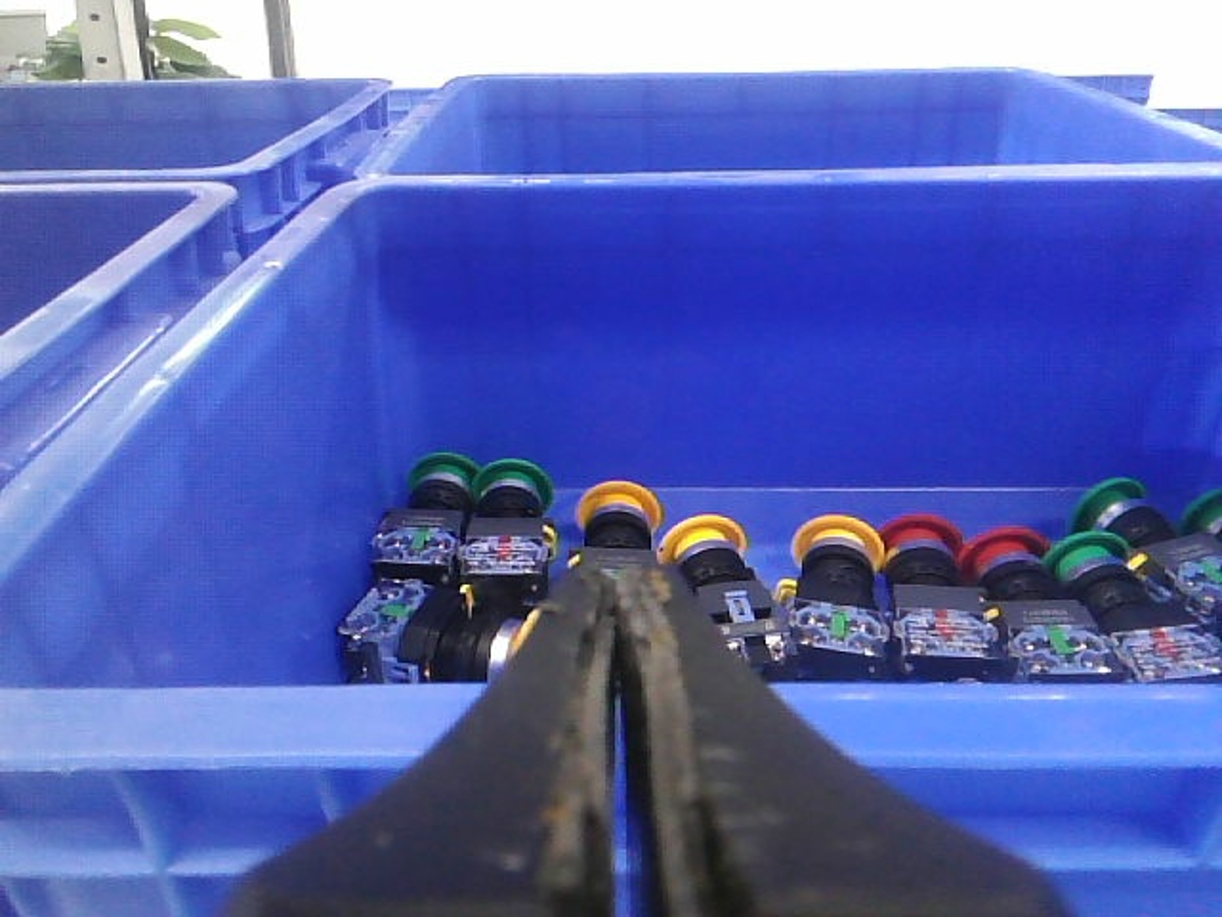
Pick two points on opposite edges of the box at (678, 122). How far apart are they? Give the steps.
Real size: about 41.2 cm
Edge pixels: (401, 127), (1149, 116)
Apparent size = sqrt((1149 - 401)^2 + (127 - 116)^2) = 748 px
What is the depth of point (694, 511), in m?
0.458
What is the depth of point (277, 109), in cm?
69.1
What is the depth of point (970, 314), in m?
0.430
